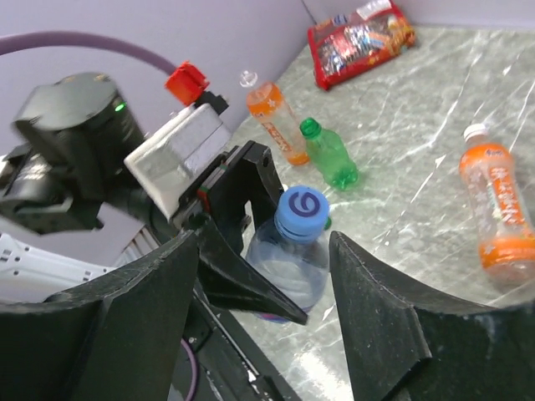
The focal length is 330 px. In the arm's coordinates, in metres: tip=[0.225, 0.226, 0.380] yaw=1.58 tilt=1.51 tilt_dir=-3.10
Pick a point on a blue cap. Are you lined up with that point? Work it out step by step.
Blue cap: pixel (302, 215)
Spot straight below the gripper: (423, 364)
Gap right in the picture ≈ 0.001 m
Gap up in the picture ≈ 0.034 m
Picture right, in the arm's axes = (cos(yaw), sin(yaw)) = (cos(1.58), sin(1.58)) = (-0.009, 1.000)
Picture up, in the arm's axes = (-sin(yaw), cos(yaw)) = (-1.000, -0.009)
Move = gap right × picture right + gap up × picture up = 0.001 × (-0.009, 1.000) + 0.034 × (-1.000, -0.009) = (-0.034, 0.001) m
Goal = tip + move = (0.225, 0.226) + (-0.034, 0.001) = (0.191, 0.227) m
Length of the move = √((-0.034)² + 0.001²) = 0.034 m
Lined up (within 0.02 m)? 0.034 ≥ 0.02, so no
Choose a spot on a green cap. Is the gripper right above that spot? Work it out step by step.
Green cap: pixel (311, 129)
Spot straight below the gripper: (423, 364)
Gap right in the picture ≈ -0.056 m
Gap up in the picture ≈ 0.302 m
Picture right, in the arm's axes = (cos(yaw), sin(yaw)) = (cos(1.58), sin(1.58)) = (-0.009, 1.000)
Picture up, in the arm's axes = (-sin(yaw), cos(yaw)) = (-1.000, -0.009)
Move = gap right × picture right + gap up × picture up = -0.056 × (-0.009, 1.000) + 0.302 × (-1.000, -0.009) = (-0.301, -0.059) m
Goal = tip + move = (0.225, 0.226) + (-0.301, -0.059) = (-0.076, 0.167) m
Length of the move = √((-0.301)² + (-0.059)²) = 0.307 m
Lined up (within 0.02 m)? 0.307 ≥ 0.02, so no
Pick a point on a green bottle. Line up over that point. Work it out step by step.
Green bottle: pixel (326, 149)
Spot straight below the gripper: (423, 364)
Gap right in the picture ≈ -0.051 m
Gap up in the picture ≈ 0.289 m
Picture right, in the arm's axes = (cos(yaw), sin(yaw)) = (cos(1.58), sin(1.58)) = (-0.009, 1.000)
Picture up, in the arm's axes = (-sin(yaw), cos(yaw)) = (-1.000, -0.009)
Move = gap right × picture right + gap up × picture up = -0.051 × (-0.009, 1.000) + 0.289 × (-1.000, -0.009) = (-0.289, -0.054) m
Goal = tip + move = (0.225, 0.226) + (-0.289, -0.054) = (-0.064, 0.172) m
Length of the move = √((-0.289)² + (-0.054)²) = 0.294 m
Lined up to begin with (within 0.02 m)? 0.294 ≥ 0.02, so no
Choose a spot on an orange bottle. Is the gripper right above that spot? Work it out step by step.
Orange bottle: pixel (268, 106)
Spot straight below the gripper: (423, 364)
Gap right in the picture ≈ -0.122 m
Gap up in the picture ≈ 0.376 m
Picture right, in the arm's axes = (cos(yaw), sin(yaw)) = (cos(1.58), sin(1.58)) = (-0.009, 1.000)
Picture up, in the arm's axes = (-sin(yaw), cos(yaw)) = (-1.000, -0.009)
Move = gap right × picture right + gap up × picture up = -0.122 × (-0.009, 1.000) + 0.376 × (-1.000, -0.009) = (-0.375, -0.125) m
Goal = tip + move = (0.225, 0.226) + (-0.375, -0.125) = (-0.150, 0.101) m
Length of the move = √((-0.375)² + (-0.125)²) = 0.395 m
Lined up (within 0.02 m)? 0.395 ≥ 0.02, so no
